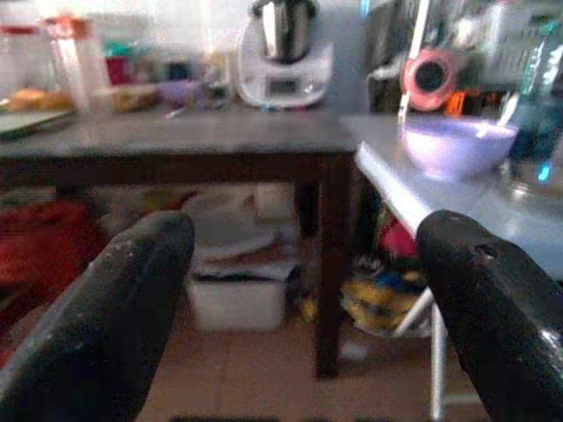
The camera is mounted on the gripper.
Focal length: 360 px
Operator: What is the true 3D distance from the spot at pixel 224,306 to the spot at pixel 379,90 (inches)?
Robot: 31.5
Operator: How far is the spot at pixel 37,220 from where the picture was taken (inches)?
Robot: 36.1
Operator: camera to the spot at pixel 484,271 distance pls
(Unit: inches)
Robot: 2.7
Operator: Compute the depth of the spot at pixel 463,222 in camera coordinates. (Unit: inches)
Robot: 3.4
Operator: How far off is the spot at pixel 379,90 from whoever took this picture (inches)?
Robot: 42.7
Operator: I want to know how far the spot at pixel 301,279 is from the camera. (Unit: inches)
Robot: 43.2
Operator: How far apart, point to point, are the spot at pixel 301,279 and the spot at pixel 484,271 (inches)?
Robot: 41.2
